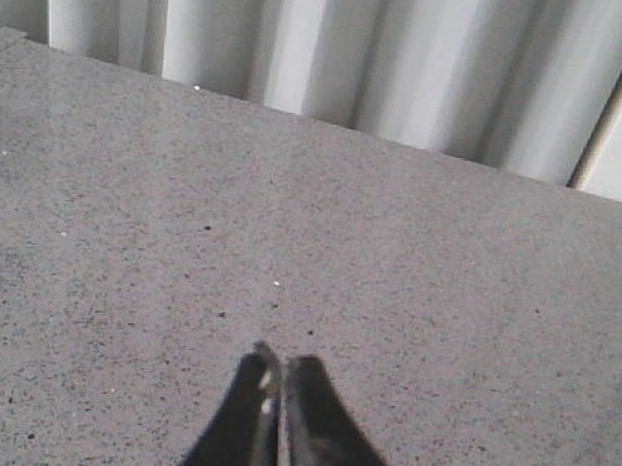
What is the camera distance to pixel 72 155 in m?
0.59

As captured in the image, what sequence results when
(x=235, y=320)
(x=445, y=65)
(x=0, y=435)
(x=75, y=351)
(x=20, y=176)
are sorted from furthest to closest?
(x=445, y=65)
(x=20, y=176)
(x=235, y=320)
(x=75, y=351)
(x=0, y=435)

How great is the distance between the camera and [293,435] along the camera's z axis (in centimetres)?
8.9

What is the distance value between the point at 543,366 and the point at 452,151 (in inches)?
10.93

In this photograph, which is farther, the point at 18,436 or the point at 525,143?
the point at 525,143

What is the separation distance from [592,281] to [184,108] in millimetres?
384

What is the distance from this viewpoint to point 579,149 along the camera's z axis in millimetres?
696

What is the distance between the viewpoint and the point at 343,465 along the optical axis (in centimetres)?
8.2

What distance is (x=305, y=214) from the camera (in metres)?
0.59

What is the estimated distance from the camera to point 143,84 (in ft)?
2.31

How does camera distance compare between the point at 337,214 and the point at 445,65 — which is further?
the point at 445,65

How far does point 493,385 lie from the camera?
48.4 cm

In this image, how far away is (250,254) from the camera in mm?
538

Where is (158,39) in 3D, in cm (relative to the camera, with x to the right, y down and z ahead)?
(-15.1, -19.1, 71.8)

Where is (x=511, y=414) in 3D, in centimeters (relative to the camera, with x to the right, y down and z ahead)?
(12.4, 11.2, 46.8)

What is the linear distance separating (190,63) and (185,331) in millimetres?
339

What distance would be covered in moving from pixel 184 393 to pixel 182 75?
1.272 feet

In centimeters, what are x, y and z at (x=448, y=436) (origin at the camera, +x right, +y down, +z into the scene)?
(8.1, 12.0, 44.5)

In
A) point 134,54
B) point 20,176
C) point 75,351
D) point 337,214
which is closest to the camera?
point 75,351

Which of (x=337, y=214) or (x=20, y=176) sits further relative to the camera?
(x=337, y=214)

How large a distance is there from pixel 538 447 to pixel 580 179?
339mm

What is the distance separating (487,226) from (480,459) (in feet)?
0.78

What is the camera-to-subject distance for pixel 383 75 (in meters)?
0.71
